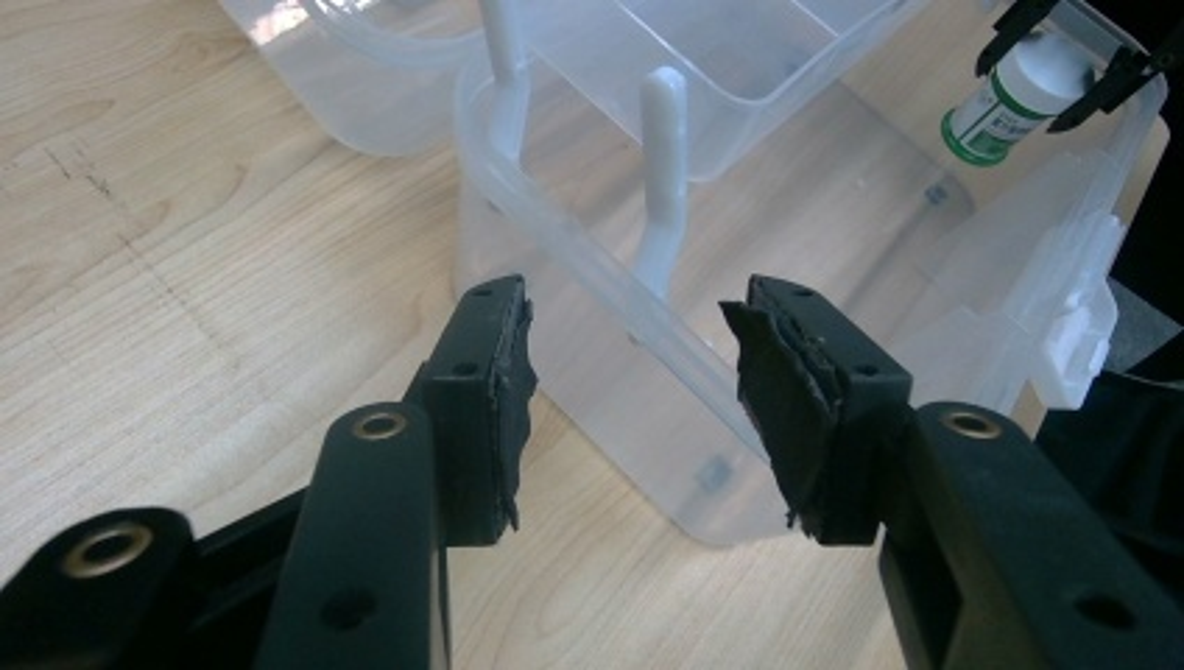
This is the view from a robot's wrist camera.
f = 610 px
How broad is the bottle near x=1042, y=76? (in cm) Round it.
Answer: 3 centimetres
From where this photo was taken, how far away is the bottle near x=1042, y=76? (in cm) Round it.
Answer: 28 centimetres
